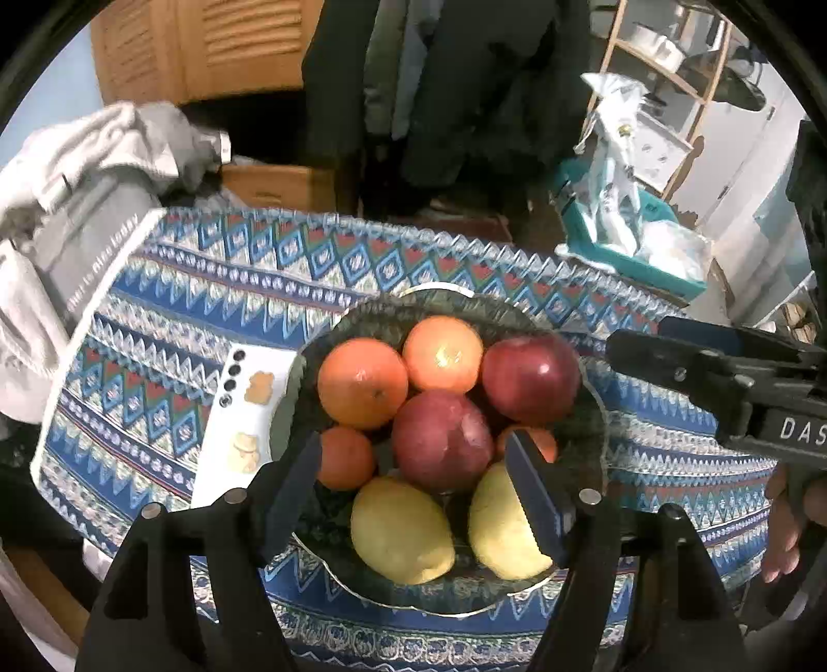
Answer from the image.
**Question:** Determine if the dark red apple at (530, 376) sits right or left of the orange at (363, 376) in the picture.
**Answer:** Right.

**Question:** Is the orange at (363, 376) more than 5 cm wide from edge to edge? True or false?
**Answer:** True.

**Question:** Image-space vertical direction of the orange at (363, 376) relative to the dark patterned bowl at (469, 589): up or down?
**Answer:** Up.

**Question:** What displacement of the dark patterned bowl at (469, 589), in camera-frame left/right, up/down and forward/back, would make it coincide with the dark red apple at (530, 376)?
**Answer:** Right: 3.5 cm / up: 16.2 cm / forward: 1.5 cm.

